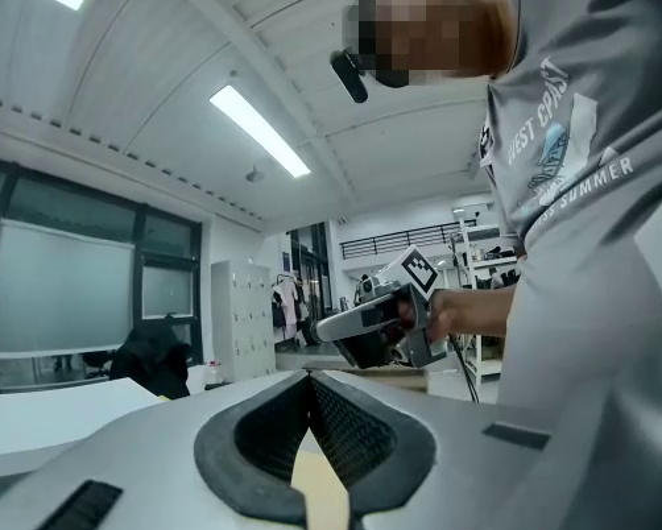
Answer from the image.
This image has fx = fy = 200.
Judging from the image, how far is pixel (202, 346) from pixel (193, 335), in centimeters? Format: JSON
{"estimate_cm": 21.5}

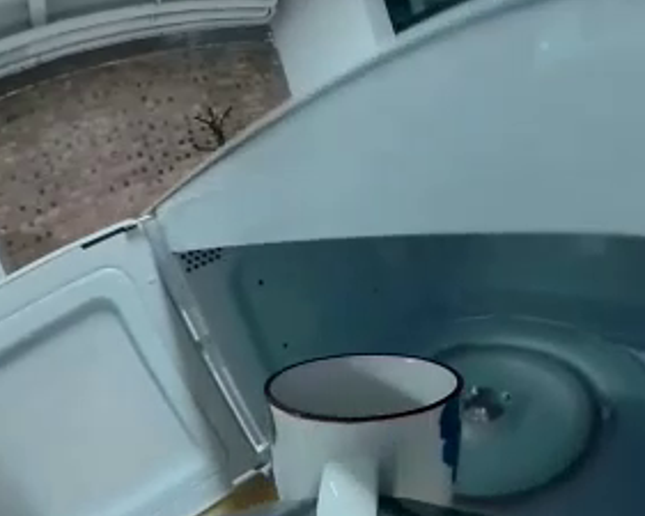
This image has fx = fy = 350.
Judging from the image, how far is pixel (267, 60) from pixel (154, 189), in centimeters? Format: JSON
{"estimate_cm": 161.7}

